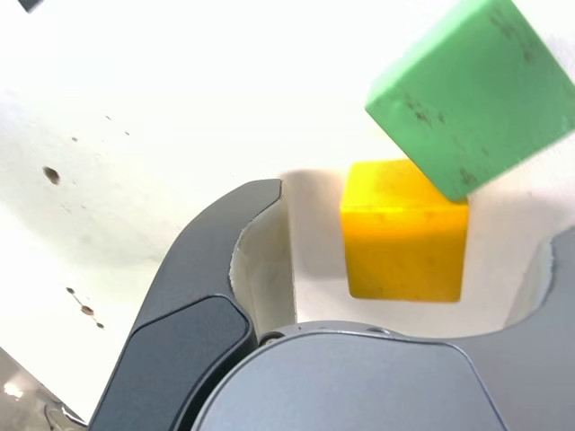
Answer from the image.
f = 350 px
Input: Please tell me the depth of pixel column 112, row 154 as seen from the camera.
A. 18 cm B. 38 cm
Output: A. 18 cm
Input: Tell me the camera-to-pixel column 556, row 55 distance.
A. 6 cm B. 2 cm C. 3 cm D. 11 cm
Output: D. 11 cm
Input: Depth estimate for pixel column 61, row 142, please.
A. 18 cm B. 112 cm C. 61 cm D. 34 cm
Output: A. 18 cm
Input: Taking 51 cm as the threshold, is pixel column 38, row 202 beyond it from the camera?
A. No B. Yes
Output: A. No
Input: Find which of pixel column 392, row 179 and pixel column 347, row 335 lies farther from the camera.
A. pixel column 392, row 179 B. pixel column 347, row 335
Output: A. pixel column 392, row 179
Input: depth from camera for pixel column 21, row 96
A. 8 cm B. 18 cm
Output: B. 18 cm
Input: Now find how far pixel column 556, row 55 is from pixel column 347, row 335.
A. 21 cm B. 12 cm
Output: B. 12 cm
